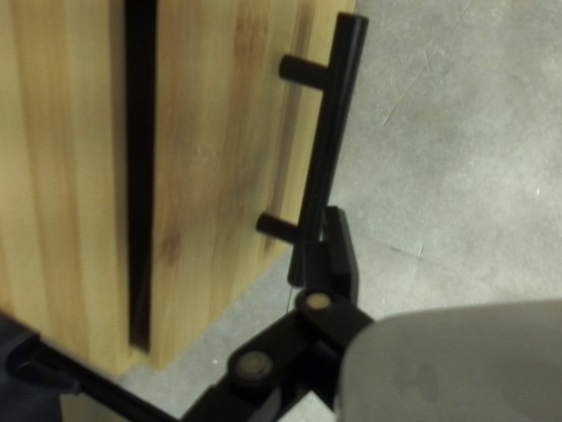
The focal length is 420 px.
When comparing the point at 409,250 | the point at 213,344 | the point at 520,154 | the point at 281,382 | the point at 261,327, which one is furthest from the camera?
the point at 213,344

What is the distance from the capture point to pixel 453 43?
0.734 ft

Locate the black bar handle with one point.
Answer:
(330,140)

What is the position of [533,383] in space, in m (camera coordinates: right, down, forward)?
(0.040, 0.028, 0.064)

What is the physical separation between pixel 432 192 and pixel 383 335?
0.20 metres

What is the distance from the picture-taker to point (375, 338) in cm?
7.7

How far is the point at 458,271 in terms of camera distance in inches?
10.46

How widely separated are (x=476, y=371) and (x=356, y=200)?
0.22 m

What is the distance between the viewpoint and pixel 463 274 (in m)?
0.27

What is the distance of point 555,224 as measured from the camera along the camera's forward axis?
229 mm

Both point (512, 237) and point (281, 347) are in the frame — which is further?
point (512, 237)

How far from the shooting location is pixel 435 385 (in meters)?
0.07

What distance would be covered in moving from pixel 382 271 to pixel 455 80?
0.13m

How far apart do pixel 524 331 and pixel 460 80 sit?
189mm

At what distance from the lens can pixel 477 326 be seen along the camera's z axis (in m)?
0.07

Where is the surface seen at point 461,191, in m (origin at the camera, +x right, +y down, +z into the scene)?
(0.109, -0.012, 0.248)

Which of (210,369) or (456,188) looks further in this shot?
(210,369)

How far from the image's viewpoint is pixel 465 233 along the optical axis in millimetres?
255
